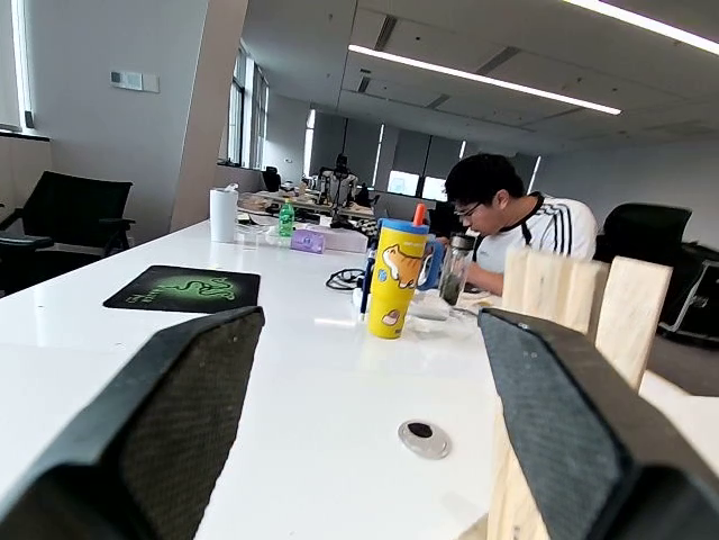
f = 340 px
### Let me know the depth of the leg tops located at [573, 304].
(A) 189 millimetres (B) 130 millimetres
(B)

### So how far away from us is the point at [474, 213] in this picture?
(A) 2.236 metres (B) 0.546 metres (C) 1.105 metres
(C)

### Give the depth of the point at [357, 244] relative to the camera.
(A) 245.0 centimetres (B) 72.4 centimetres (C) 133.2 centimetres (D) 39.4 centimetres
(C)

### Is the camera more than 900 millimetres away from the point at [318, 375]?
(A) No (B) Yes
(A)

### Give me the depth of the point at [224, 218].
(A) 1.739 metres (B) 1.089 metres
(B)

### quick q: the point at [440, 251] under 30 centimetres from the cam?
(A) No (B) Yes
(A)

